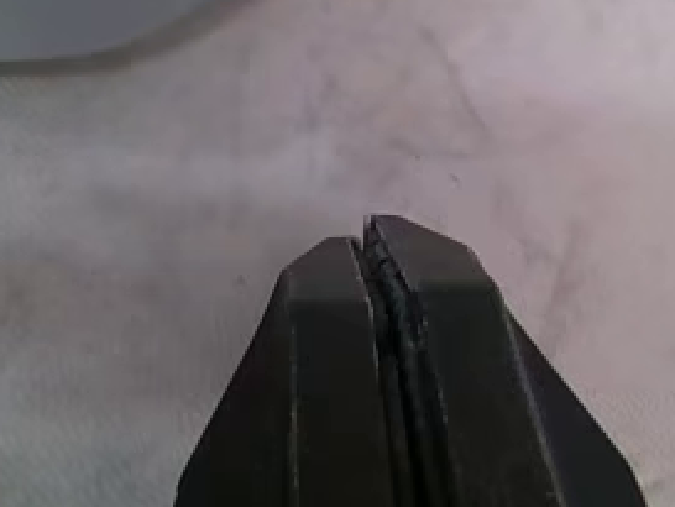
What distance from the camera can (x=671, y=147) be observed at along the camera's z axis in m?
0.130

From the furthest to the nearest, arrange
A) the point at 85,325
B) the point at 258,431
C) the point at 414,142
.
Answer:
the point at 414,142, the point at 85,325, the point at 258,431

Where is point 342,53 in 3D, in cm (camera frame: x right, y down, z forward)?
(0.1, -2.5, 11.9)

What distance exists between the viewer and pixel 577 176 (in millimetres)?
124

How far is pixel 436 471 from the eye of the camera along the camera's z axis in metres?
0.063

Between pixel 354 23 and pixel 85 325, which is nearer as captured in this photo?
pixel 85 325

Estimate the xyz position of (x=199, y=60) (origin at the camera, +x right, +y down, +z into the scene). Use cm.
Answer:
(-1.6, -2.3, 11.2)

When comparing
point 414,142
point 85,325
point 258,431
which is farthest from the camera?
point 414,142

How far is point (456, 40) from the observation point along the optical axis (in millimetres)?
127

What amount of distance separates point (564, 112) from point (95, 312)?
0.218 feet

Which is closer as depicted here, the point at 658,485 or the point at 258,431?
the point at 258,431

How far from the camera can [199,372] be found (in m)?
0.097

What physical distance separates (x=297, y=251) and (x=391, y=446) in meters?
0.042

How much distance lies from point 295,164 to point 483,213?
2.4cm

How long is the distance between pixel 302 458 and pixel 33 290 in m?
0.045

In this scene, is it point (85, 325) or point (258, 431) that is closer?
point (258, 431)

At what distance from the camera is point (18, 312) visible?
96mm

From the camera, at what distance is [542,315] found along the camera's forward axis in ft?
0.377

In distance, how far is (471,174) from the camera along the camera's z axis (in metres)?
0.119

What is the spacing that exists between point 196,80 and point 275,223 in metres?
0.020

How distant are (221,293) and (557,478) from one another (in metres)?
0.047

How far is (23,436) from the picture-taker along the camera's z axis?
0.091 m

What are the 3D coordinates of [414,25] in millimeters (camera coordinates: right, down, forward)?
(10, -29, 125)
